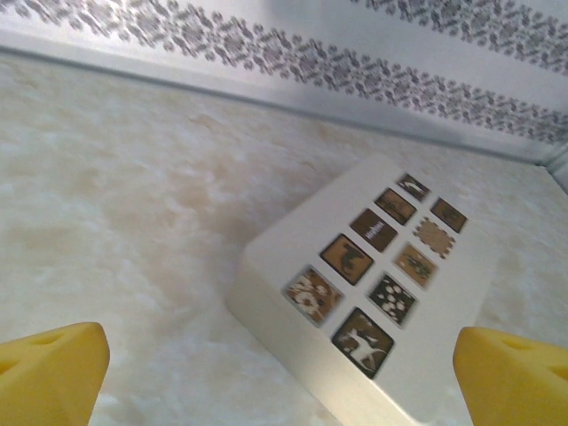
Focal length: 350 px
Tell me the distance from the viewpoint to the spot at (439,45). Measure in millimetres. 559 mm
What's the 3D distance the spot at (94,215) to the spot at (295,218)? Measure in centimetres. 19.9 cm
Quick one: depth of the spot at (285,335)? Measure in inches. 10.9 in
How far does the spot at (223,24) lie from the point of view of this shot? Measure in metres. 0.490 m
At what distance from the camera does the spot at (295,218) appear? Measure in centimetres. 30.7 cm
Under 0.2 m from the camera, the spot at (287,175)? nope
